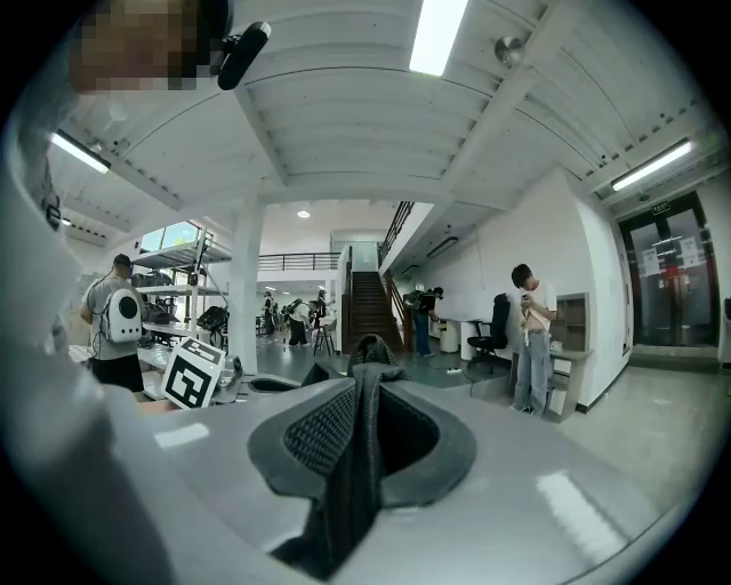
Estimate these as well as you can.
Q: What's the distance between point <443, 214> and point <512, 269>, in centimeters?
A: About 147.6 cm
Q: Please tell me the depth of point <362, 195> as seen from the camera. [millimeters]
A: About 1973 mm
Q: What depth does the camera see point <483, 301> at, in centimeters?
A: About 289.7 cm
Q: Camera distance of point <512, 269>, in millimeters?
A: About 2189 mm
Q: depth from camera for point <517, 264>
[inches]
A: About 81.4 in
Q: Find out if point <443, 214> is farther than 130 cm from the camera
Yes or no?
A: Yes
